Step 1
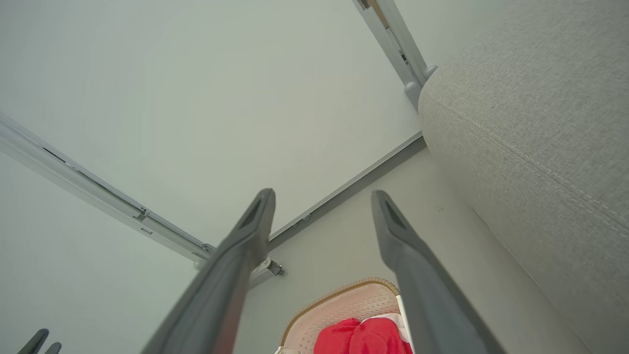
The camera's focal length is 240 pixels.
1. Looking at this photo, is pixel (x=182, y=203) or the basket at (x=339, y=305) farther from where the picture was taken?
Pixel (x=182, y=203)
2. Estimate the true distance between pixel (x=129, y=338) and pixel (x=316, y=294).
51.2cm
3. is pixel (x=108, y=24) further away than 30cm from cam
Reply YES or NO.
YES
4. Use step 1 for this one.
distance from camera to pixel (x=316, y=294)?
73.1cm
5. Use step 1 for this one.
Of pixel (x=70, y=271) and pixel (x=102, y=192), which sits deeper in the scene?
Pixel (x=102, y=192)
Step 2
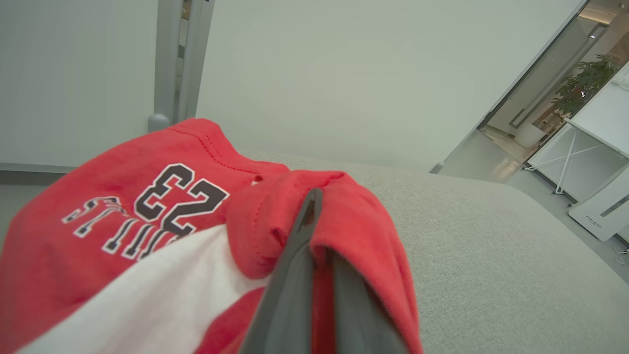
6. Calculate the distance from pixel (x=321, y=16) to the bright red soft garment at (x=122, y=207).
50.3cm
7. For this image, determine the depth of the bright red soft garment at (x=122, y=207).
11.1cm
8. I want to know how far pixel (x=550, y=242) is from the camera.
47.6cm
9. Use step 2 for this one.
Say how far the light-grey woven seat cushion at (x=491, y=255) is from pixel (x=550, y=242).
26.5cm
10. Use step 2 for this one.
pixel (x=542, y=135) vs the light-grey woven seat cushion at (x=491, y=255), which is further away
Pixel (x=542, y=135)
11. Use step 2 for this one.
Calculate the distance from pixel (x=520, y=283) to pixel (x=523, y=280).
1.5cm
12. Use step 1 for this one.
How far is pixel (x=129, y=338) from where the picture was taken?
60.7cm
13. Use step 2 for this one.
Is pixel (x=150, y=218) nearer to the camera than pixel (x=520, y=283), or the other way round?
Pixel (x=150, y=218)
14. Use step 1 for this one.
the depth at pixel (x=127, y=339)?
60.6cm
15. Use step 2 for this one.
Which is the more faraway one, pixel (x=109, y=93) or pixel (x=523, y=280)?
Pixel (x=109, y=93)
